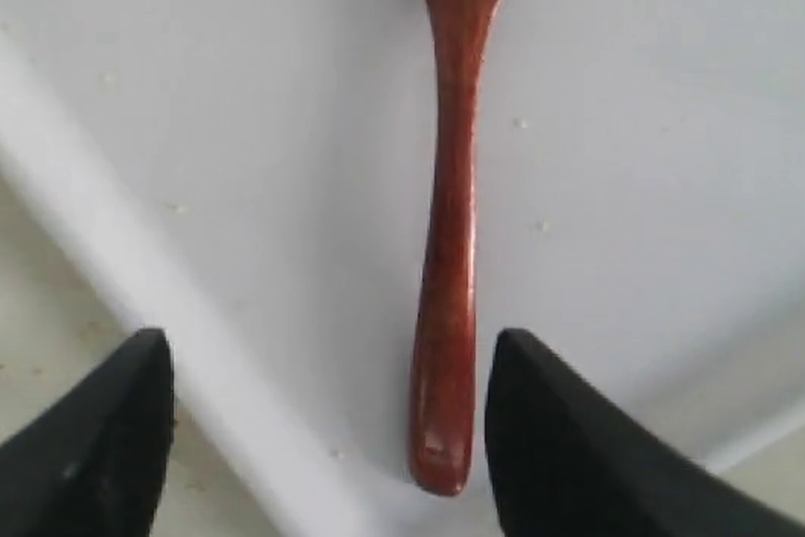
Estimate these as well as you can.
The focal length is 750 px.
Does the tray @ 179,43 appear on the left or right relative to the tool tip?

Left, judging by the image.

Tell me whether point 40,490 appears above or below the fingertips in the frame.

Point 40,490 appears below the fingertips in the frame.

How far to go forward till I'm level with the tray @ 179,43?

About 7.4 cm.

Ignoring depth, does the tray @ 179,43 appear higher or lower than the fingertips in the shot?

The tray @ 179,43 is higher in the shot.

